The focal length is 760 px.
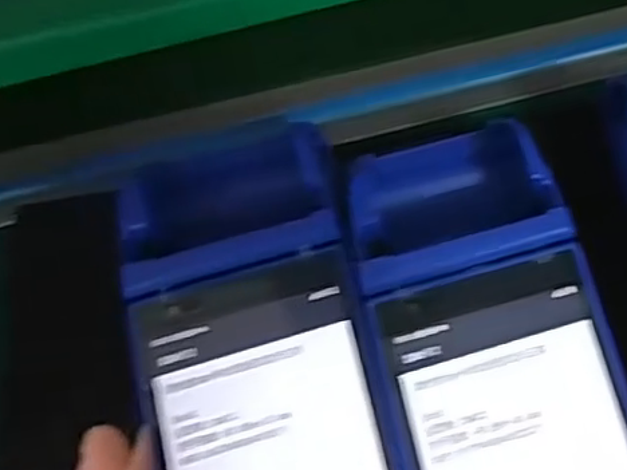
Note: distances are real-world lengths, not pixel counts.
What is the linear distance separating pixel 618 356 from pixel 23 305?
0.826 ft

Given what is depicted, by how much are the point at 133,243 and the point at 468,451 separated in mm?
142

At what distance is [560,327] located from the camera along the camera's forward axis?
262 millimetres

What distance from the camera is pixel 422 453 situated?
26.1cm

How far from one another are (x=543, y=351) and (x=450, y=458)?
0.048 metres

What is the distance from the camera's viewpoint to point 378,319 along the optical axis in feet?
0.896

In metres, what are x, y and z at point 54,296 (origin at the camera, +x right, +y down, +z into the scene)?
(-0.110, 0.026, 0.378)

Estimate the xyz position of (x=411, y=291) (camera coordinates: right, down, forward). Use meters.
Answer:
(0.036, 0.020, 0.272)

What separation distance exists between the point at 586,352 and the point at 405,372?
6.3cm

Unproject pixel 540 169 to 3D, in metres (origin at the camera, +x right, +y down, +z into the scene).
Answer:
(0.084, -0.024, 0.272)

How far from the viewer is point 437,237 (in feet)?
0.931

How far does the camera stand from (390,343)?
0.271m

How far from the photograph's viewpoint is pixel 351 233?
28.5 cm

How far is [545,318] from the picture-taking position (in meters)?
0.264

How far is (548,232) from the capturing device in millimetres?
268

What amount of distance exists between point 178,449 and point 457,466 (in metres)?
0.094

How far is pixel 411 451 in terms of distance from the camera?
26.2 centimetres
